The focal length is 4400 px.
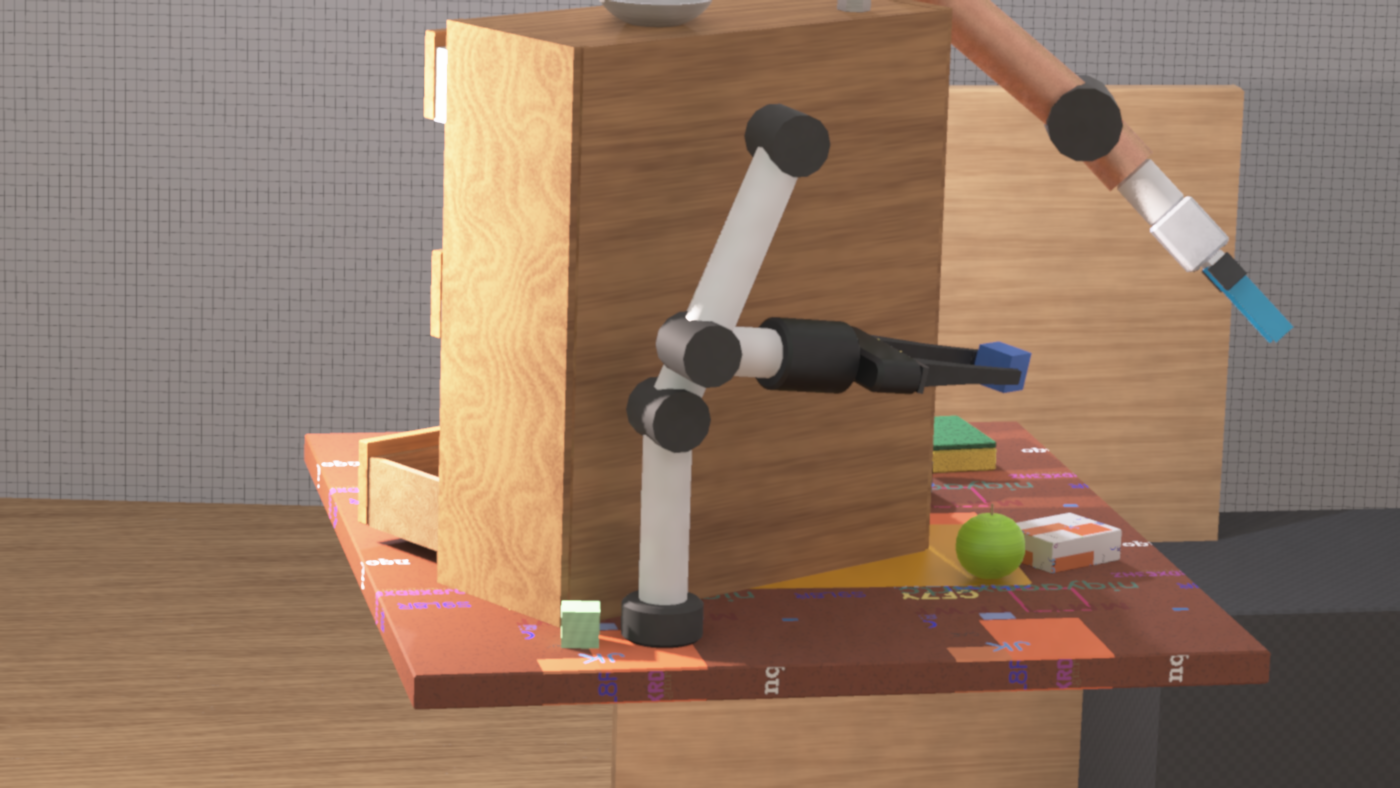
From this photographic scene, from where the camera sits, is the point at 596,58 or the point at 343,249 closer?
the point at 596,58

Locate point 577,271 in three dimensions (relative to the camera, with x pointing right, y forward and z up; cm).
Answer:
(-10.2, 367.3, 10.2)

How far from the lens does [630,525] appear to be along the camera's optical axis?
3768 millimetres

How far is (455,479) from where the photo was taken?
3.825 m

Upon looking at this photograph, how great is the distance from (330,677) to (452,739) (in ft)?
1.134

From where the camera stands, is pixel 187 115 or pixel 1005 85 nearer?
pixel 1005 85

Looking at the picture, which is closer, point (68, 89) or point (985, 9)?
point (985, 9)

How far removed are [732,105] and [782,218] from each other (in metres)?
0.122

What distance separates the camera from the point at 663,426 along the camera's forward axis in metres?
3.645

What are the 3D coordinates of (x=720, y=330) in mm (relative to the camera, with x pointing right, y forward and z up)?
(17, 3591, 52)

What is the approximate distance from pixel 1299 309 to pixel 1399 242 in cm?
20.4

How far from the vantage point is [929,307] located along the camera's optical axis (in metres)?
3.957

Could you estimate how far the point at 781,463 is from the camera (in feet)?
12.706

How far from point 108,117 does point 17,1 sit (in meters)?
0.245

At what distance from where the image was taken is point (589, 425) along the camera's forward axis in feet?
12.186

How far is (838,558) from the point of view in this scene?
394.3cm

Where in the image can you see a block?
(580, 624)

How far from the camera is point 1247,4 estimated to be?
7.400 metres
